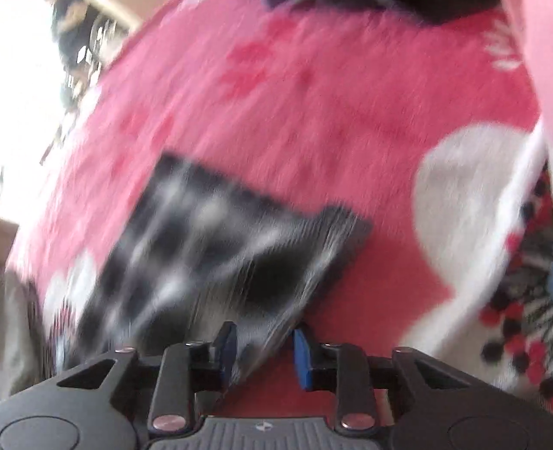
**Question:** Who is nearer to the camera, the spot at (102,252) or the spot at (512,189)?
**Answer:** spot at (512,189)

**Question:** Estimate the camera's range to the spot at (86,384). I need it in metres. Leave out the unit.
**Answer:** 0.062

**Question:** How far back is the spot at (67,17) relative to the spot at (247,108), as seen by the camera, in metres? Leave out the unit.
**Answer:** 0.984

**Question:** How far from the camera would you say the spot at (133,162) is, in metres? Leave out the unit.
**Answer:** 0.351

